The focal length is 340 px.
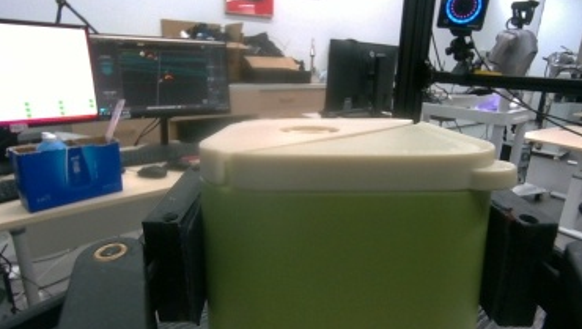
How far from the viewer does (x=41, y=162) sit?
92.1cm

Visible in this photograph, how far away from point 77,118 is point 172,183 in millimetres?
490

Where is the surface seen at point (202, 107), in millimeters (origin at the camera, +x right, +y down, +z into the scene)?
(-384, -246, 1485)

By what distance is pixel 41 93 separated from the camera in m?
1.214

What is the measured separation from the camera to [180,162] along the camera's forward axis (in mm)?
1329

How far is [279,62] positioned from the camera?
2867mm

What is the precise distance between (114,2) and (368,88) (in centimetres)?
195.7

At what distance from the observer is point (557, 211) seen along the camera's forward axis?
2551mm

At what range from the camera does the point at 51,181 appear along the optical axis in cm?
94.3

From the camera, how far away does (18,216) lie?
35.67 inches

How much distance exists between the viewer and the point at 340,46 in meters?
1.715

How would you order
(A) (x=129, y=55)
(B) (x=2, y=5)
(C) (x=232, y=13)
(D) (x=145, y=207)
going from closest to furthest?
(A) (x=129, y=55), (D) (x=145, y=207), (B) (x=2, y=5), (C) (x=232, y=13)

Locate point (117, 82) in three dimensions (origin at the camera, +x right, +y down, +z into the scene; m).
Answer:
(-0.669, -0.316, 1.317)

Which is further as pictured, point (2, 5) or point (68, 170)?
point (2, 5)

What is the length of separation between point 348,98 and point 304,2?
6.035ft

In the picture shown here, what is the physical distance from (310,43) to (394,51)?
5.306 feet

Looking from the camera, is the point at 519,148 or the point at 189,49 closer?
the point at 189,49

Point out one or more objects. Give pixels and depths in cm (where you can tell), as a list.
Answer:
- blue box [63,173]: 95.9 cm
- cream lid [348,155]
- green container [340,246]
